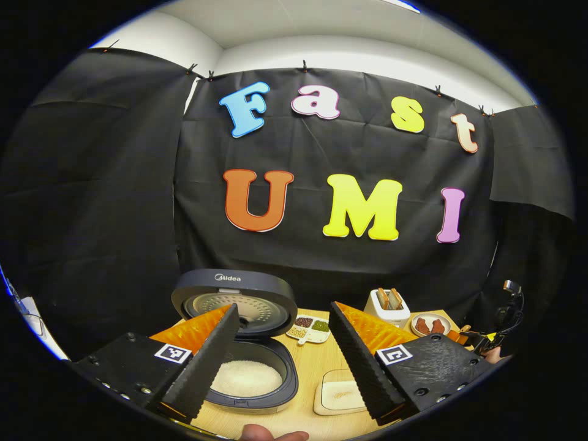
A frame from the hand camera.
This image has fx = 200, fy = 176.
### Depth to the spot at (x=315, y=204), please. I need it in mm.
~791 millimeters.

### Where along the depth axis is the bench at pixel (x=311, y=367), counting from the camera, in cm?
~37.5 centimeters.

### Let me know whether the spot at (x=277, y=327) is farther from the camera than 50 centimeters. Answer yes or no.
No.

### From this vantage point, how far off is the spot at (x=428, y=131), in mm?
~662 millimeters.

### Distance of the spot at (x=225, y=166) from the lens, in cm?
~79.5 centimeters.

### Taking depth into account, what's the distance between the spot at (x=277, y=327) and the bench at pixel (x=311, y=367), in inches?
~8.1 inches.

